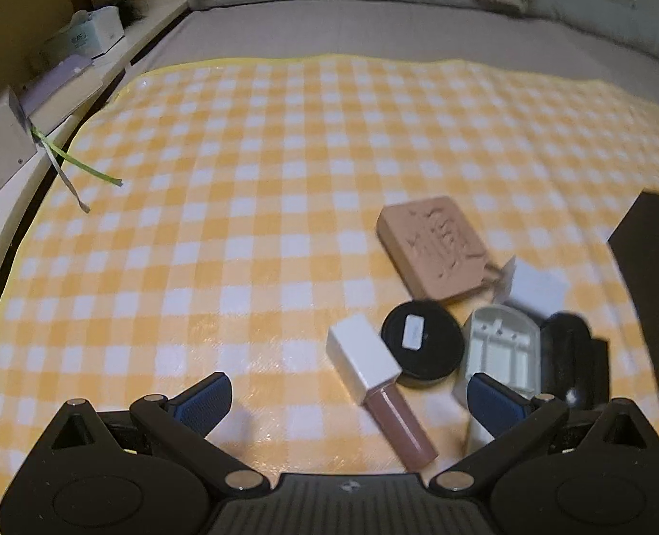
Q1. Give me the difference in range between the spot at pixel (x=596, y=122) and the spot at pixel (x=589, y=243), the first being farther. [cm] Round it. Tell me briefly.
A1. 10cm more distance.

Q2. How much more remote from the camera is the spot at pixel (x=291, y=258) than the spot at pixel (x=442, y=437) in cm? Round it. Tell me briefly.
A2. Just about 7cm.

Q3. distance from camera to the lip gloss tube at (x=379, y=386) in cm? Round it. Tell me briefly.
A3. Its depth is about 17cm.

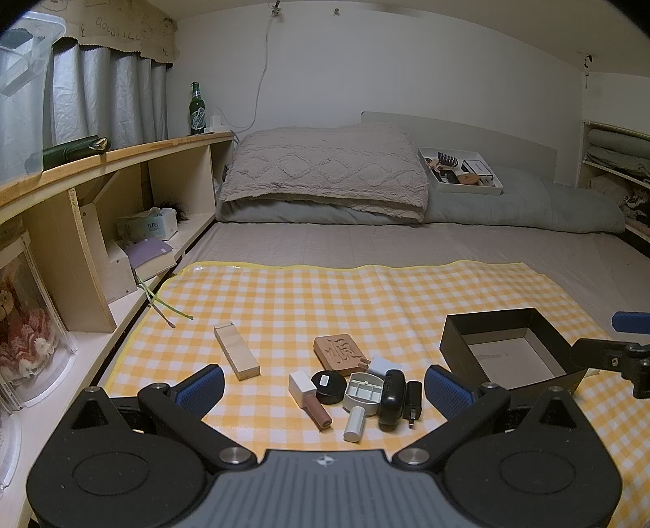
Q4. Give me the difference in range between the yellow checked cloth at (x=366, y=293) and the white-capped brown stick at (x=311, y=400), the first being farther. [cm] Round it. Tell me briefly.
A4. 29cm more distance.

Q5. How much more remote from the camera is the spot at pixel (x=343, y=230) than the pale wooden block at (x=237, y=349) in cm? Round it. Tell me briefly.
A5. Just about 56cm.

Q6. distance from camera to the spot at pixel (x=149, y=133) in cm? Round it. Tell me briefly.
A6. Its depth is about 92cm.

